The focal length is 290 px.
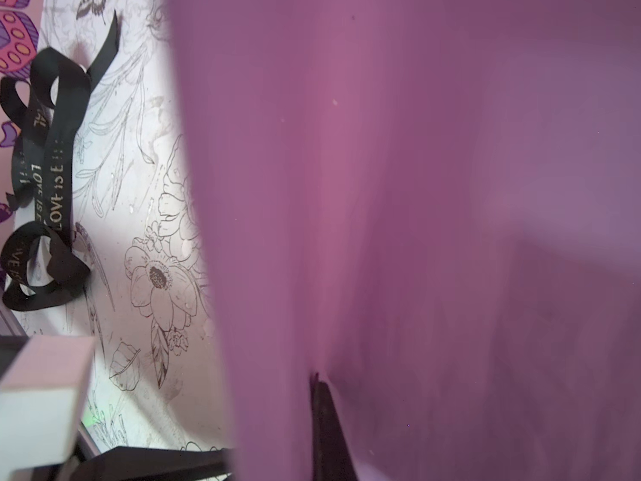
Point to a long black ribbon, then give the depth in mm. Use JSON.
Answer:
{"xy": [49, 176], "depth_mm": 291}

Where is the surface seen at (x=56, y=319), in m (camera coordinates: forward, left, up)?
(0.319, 0.301, -0.084)

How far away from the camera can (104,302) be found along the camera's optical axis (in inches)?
10.54

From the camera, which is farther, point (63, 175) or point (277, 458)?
point (63, 175)

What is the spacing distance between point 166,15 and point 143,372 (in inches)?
10.73

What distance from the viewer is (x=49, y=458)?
8.9 centimetres

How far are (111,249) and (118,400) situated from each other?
5.04 inches

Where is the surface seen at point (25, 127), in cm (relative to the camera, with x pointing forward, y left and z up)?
(30.5, 32.6, 11.7)

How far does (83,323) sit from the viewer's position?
28.8 cm

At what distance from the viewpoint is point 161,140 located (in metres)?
0.23

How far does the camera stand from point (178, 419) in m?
0.22

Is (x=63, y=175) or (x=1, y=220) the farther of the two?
(x=1, y=220)

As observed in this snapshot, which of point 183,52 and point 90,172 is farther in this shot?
point 90,172

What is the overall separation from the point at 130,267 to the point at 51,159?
15.5 centimetres

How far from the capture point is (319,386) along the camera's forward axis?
8.9 cm

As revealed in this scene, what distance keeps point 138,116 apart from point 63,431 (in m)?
0.23

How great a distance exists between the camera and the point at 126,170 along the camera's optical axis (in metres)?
0.25

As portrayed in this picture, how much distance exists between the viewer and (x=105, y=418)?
0.880 feet
